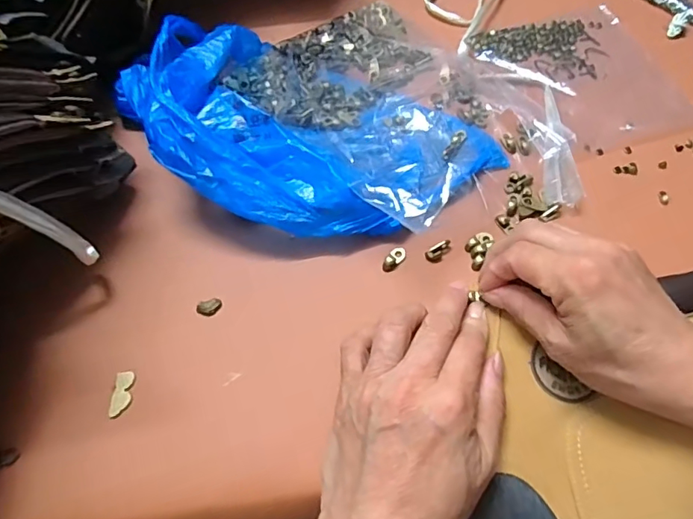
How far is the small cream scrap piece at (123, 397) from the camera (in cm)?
27.5
